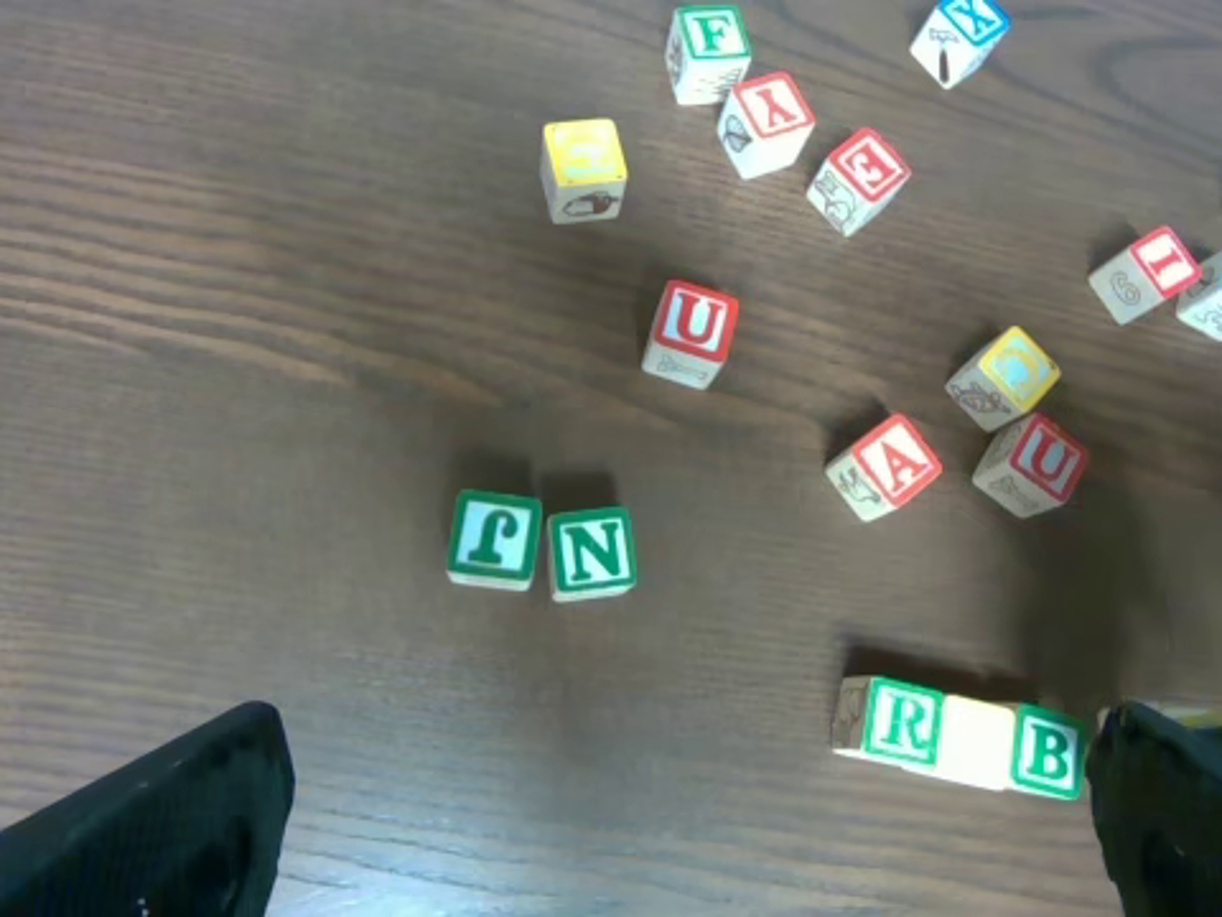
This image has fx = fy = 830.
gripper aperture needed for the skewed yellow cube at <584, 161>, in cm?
3.4

